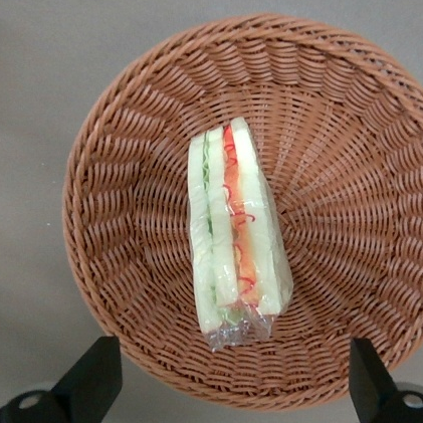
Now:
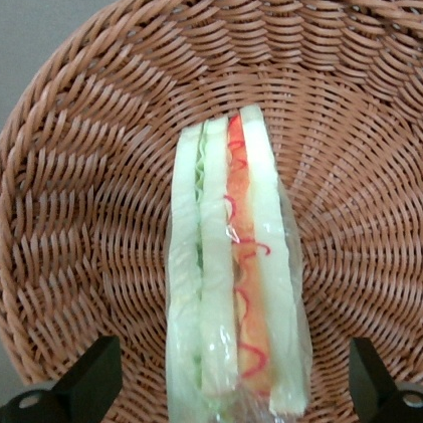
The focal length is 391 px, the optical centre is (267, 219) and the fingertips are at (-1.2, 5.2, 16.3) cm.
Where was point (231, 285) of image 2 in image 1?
[231, 242]
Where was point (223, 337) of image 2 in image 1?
[226, 271]
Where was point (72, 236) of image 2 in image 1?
[121, 222]
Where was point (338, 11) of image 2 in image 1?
[291, 47]
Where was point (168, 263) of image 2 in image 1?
[190, 233]
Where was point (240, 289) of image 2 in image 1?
[237, 244]
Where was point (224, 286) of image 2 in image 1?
[226, 242]
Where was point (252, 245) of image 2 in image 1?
[243, 216]
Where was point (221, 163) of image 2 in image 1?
[220, 161]
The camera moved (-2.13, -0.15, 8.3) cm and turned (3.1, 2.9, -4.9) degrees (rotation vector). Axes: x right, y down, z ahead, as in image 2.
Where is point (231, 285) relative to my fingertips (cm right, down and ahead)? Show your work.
Same point in image 1: (231, 242)
Lens distortion: small
Corrected for the turn = (231, 242) rotated by (-3.1, -2.9, 4.9) degrees = (208, 259)
Parallax in y = 259 - 285 = -26 px
Pixels from centre = 259 - 219 = 40 px
Depth = (focal length × move down - pixels from centre × move ahead) / parallax = (391 × (-0.15) - 40 × 8.3) / (-26) = (-58.65 - 332) / (-26) = -390.65 / (-26) = 15.0 cm
Right of the camera = (x - centre x) × depth / focal length = (231 - 267) × 15.0 / 391 = -1.4 cm
Down from the camera = (y - centre y) × depth / focal length = (285 - 219) × 15.0 / 391 = 2.5 cm
From the fingertips = (right, down, depth) - fingertips = (-1.4, 2.5, 15.0) - (-1.2, 5.2, 16.3) = (-0.2, -2.7, -1.3) cm
Would the fingertips close on that exact spot? no
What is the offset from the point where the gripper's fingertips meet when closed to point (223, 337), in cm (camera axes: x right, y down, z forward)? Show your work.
Same point in image 1: (226, 271)
Lens distortion: small
Corrected for the turn = (226, 271) rotated by (-3.1, -2.9, 4.9) degrees = (200, 289)
Parallax in y = 289 - 337 = -48 px
Pixels from centre = 289 - 219 = 70 px
Depth = (focal length × move down - pixels from centre × move ahead) / parallax = (391 × (-0.15) - 70 × 8.3) / (-48) = (-58.65 - 581) / (-48) = -639.65 / (-48) = 13.3 cm
Right of the camera = (x - centre x) × depth / focal length = (223 - 267) × 13.3 / 391 = -1.5 cm
Down from the camera = (y - centre y) × depth / focal length = (337 - 219) × 13.3 / 391 = 4.0 cm
From the fingertips = (right, down, depth) - fingertips = (-1.5, 4.0, 13.3) - (-1.2, 5.2, 16.3) = (-0.3, -1.2, -3.0) cm
Would the fingertips close on that exact spot? maybe
